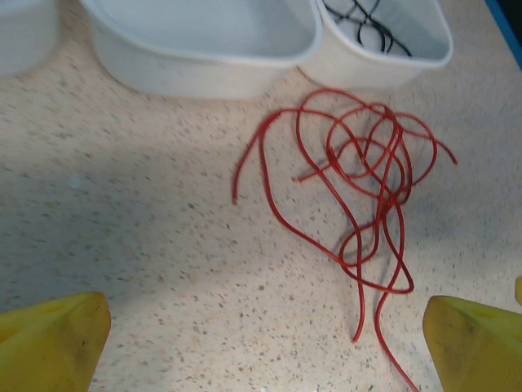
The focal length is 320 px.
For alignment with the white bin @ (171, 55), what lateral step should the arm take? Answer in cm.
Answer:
It's 5.3 cm left.
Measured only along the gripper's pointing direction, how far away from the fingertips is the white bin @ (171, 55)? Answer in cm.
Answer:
That'd be 12.2 cm.
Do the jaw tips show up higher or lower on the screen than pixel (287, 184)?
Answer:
In the shot, the jaw tips appear lower than pixel (287, 184).
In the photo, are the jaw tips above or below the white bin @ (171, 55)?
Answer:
In the photo, the jaw tips are below the white bin @ (171, 55).
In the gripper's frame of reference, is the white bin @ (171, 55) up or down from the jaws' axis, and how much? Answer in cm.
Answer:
Moving 6.3 cm up aligns it.
